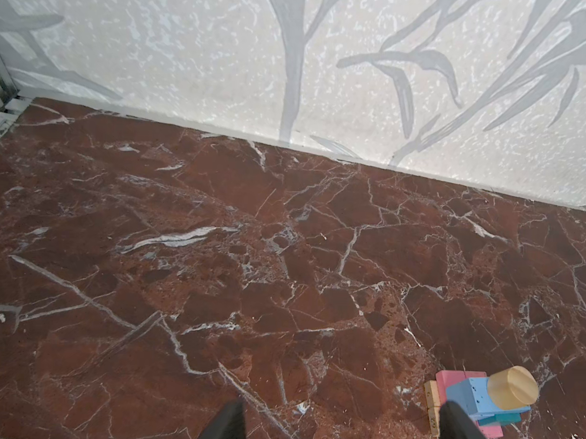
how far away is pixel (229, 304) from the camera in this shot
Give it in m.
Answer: 0.360 m
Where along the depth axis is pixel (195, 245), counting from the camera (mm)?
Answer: 399 mm
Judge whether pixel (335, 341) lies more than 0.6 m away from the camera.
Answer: No
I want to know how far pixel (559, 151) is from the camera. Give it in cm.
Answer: 53.4 cm
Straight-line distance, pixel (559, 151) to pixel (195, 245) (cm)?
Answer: 65.0 cm
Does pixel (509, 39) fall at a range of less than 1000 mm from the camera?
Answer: Yes
